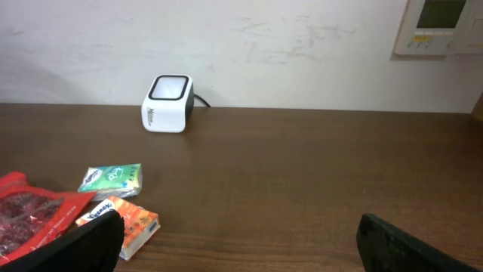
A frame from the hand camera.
From the tips of the fingers, how far forward along the approach axis is the teal packet?

20.3 centimetres more.

Looking at the image, does the teal packet sit to the right of the end effector? Write 1 for yes and 0 for no.

0

